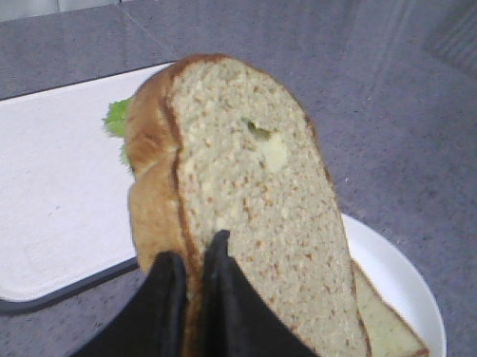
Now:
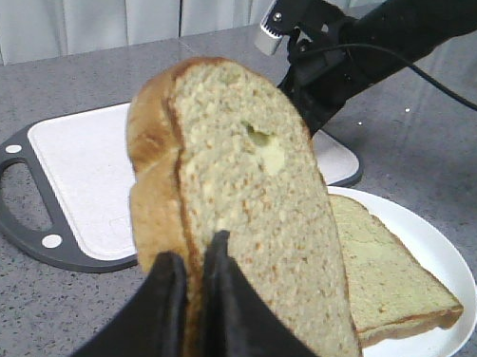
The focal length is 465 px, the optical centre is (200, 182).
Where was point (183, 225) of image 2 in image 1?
moved
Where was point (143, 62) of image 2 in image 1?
[76, 34]
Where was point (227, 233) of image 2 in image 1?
moved
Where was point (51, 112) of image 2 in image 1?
out of view
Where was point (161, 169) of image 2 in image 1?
moved
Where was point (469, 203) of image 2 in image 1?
[432, 212]
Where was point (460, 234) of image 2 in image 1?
[423, 251]
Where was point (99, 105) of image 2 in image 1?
[21, 90]
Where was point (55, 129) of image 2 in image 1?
out of view
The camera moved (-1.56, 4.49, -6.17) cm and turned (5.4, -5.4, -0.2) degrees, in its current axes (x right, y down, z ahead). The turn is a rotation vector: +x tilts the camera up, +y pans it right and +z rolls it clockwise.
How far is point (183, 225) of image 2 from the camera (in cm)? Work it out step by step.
In image 1: it moved, so can't triangulate
Depth by eye ≈ 12.0 cm
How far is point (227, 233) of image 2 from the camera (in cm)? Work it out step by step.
In image 1: it moved, so can't triangulate
Depth by eye ≈ 13.1 cm
